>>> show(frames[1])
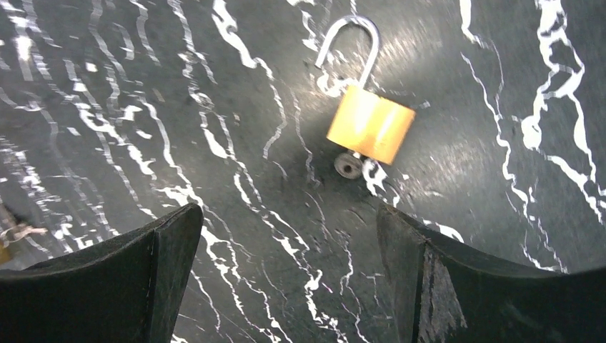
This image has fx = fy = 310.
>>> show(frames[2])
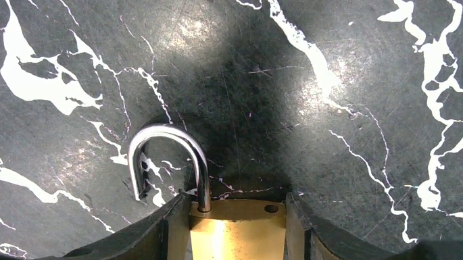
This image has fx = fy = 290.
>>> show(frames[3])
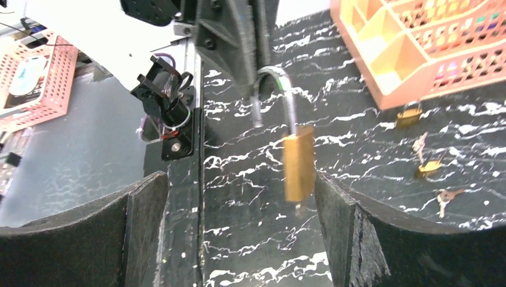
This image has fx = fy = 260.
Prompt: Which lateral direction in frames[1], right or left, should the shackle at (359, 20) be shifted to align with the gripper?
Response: left

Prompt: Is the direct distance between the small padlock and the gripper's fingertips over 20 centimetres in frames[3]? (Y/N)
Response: Y

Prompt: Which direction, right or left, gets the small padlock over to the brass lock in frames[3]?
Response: left

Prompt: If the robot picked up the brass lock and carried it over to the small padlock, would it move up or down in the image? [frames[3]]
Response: up

